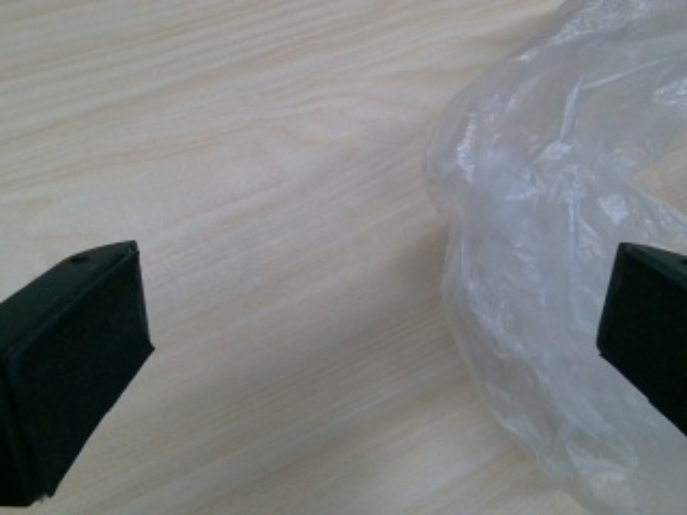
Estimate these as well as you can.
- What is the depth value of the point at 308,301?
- Approximately 17.0 cm.
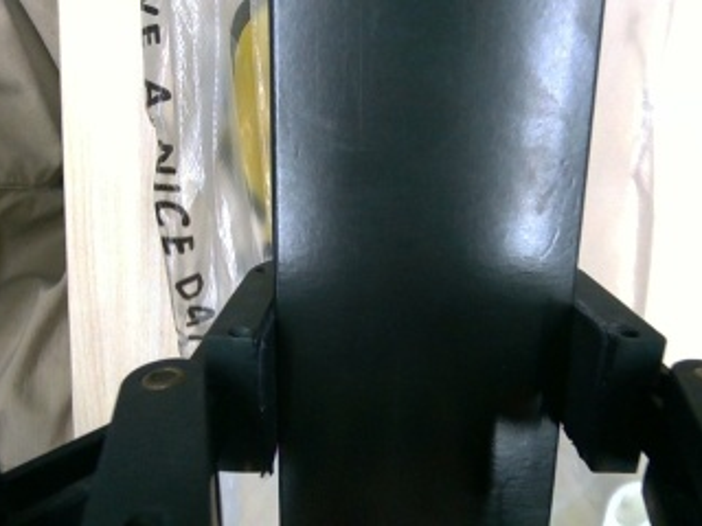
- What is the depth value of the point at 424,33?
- Approximately 7.1 cm.
